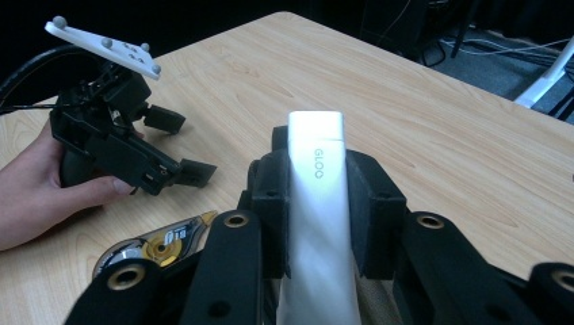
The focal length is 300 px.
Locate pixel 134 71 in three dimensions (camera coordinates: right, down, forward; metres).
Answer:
(-0.117, -0.070, 0.226)

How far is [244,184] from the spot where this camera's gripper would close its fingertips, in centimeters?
18.8

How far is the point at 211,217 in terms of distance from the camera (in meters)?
0.260

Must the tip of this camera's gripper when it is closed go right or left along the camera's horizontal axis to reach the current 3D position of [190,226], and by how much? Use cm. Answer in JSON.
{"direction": "left", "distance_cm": 9.0}

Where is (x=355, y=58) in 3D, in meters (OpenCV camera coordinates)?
(0.107, -0.161, 0.457)

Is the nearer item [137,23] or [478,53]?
[137,23]

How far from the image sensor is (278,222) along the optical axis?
0.251 ft

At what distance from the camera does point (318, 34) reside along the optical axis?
51.8cm

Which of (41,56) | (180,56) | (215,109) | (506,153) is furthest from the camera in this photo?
(180,56)

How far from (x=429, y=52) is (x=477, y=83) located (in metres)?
0.348

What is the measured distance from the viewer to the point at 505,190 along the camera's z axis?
11.10 inches

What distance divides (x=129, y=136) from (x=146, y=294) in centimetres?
21.6

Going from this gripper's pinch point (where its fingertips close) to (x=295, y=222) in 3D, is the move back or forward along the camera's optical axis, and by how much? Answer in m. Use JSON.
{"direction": "back", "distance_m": 0.020}

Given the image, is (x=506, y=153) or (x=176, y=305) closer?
(x=176, y=305)

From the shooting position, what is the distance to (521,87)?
1468 mm

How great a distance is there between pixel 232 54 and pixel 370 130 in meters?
0.265

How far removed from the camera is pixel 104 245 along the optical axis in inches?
9.88

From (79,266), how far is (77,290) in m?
0.021

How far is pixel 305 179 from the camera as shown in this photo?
0.318 feet

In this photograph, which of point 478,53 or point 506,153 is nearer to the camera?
point 506,153

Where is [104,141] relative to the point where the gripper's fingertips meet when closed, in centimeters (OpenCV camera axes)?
(-14.4, -2.2, 10.5)

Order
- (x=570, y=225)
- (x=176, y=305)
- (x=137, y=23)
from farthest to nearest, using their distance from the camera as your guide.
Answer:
(x=137, y=23) → (x=570, y=225) → (x=176, y=305)

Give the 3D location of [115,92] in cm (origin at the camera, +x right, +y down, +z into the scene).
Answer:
(-12.7, -5.2, 21.8)

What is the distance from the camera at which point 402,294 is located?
0.223ft

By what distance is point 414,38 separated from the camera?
1442mm

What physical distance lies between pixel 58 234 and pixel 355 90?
36.5 centimetres

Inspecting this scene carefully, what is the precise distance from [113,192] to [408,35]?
154.7cm
